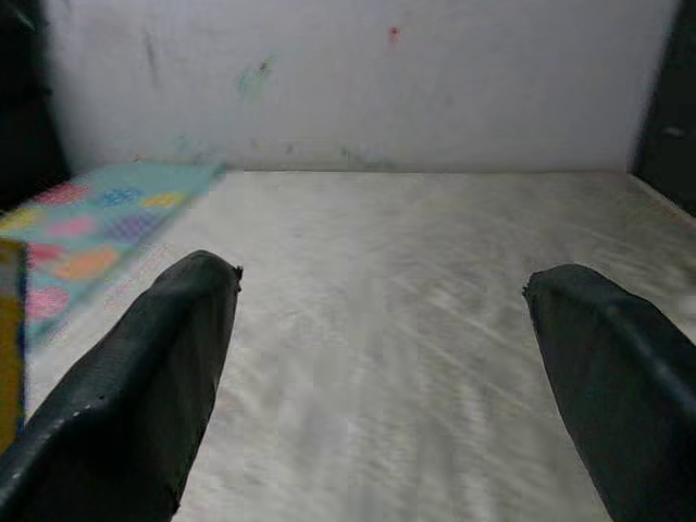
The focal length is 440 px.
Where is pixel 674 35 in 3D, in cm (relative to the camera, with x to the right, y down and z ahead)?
(81.4, -55.3, 110.6)

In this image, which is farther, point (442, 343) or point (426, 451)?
point (442, 343)

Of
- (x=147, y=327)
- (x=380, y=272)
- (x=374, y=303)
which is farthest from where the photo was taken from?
(x=380, y=272)

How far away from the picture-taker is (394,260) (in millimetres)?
916

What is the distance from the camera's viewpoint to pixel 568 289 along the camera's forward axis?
0.09m

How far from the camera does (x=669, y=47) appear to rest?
112.5cm

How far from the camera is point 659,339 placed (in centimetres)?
6.8

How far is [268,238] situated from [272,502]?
62.9 centimetres

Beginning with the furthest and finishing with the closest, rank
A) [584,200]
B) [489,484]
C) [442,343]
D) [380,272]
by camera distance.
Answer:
[584,200], [380,272], [442,343], [489,484]

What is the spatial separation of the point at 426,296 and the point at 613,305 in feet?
2.42

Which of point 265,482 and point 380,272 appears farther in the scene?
point 380,272

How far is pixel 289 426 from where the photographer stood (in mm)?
565

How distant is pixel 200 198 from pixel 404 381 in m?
0.87

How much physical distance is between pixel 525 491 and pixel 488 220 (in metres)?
0.69

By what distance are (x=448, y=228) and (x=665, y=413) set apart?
99.1 centimetres

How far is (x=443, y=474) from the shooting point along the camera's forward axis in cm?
50.2

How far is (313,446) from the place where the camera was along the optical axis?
539 millimetres

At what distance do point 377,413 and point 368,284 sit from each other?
1.000 ft

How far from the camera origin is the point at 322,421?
571 mm

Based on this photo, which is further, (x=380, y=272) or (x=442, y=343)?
(x=380, y=272)

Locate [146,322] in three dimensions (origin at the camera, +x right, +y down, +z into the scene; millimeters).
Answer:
(-31, 10, 68)

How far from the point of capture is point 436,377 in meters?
0.63

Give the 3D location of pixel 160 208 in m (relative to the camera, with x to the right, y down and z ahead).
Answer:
(-0.502, -0.132, 1.189)
